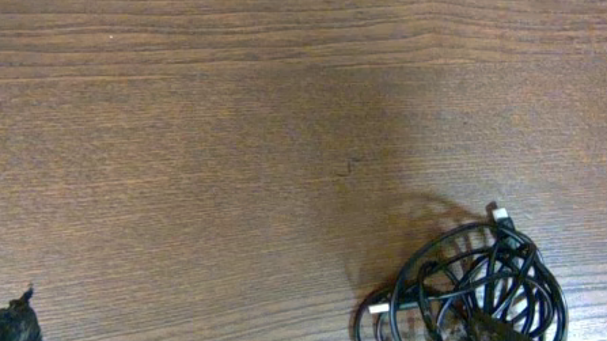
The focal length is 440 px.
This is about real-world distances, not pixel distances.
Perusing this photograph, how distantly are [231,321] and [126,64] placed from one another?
5.89 inches

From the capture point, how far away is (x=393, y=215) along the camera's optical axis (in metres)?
0.262

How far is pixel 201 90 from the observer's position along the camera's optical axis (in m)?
0.230

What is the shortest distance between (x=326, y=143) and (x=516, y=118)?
120mm

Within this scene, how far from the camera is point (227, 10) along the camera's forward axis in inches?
9.10

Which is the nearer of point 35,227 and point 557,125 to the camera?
point 35,227

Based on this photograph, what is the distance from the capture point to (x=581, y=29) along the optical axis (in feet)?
0.937

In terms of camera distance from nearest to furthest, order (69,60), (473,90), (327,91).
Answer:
(69,60) < (327,91) < (473,90)

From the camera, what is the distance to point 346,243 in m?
0.256

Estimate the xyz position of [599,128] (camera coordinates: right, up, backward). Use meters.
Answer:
(0.184, 0.026, -0.294)

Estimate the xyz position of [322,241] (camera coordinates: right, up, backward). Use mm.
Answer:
(10, -40, -253)

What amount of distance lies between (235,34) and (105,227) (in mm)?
123

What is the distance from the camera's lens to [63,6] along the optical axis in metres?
0.210

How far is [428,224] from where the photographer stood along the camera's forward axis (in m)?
0.268

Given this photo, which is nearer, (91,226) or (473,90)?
(91,226)

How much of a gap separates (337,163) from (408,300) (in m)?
0.091

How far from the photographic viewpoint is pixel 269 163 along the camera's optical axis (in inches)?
9.53

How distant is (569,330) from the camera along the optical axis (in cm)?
29.8

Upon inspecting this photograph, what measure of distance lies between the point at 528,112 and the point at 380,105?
0.095 metres

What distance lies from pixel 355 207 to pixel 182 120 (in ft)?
0.354

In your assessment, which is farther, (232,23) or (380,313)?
(380,313)

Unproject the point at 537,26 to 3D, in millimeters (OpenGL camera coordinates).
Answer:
(138, 86, -278)

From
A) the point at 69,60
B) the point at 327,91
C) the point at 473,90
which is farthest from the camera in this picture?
the point at 473,90
